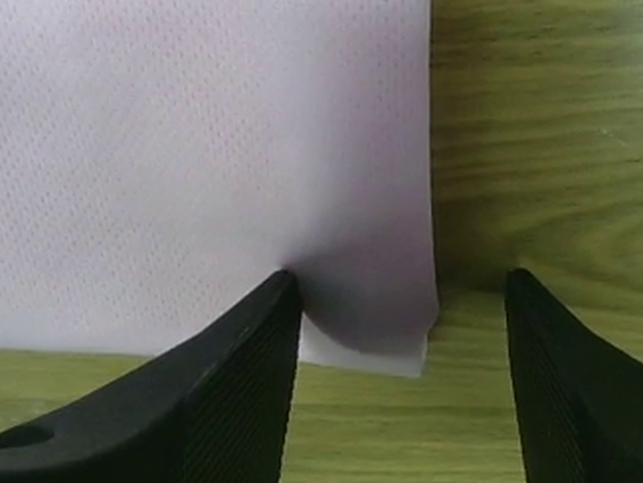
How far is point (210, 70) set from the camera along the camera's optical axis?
0.436 feet

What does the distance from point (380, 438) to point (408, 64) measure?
0.296 ft

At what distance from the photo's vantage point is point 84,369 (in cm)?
18.4

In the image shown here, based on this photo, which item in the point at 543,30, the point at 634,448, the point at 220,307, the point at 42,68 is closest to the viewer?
the point at 634,448

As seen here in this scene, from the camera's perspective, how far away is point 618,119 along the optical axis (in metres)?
0.122

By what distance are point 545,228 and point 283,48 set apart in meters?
0.055

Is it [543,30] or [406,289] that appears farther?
[406,289]

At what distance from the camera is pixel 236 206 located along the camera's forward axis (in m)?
0.148

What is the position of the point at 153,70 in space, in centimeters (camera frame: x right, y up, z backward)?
(-2.8, 2.9, -13.5)

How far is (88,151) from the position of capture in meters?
0.147

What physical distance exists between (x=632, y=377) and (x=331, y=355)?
0.271ft

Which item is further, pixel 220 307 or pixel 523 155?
pixel 220 307

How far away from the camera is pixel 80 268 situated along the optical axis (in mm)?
163

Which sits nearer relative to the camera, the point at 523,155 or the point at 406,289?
the point at 523,155

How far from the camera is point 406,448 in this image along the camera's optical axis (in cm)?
17.7

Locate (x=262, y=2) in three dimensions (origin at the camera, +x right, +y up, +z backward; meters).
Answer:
(-0.009, 0.038, -0.124)

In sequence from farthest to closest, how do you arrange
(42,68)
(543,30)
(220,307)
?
(220,307) → (42,68) → (543,30)

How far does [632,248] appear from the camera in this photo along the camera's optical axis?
0.135 m

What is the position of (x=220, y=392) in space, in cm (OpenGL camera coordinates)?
(-1.2, -1.8, -9.9)

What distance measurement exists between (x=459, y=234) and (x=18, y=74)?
82 millimetres

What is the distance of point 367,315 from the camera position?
158 mm

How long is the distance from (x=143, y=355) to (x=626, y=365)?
11.2 cm

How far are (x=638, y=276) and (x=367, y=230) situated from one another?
5.1 cm
